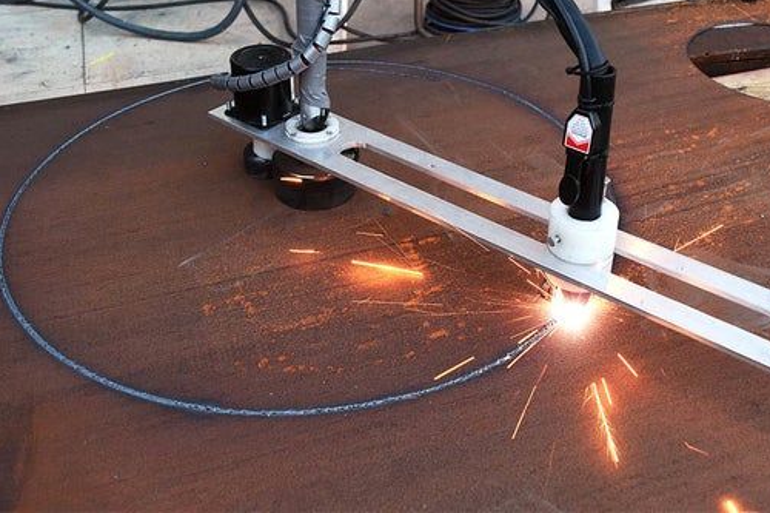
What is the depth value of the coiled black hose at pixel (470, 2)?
8.8 feet
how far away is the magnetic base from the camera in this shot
4.8 feet
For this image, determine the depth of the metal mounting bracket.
4.3 feet
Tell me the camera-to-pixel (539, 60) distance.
6.1 feet
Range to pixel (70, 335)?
4.2 feet
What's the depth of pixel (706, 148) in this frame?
5.3 feet
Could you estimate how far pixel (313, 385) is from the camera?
4.1 feet
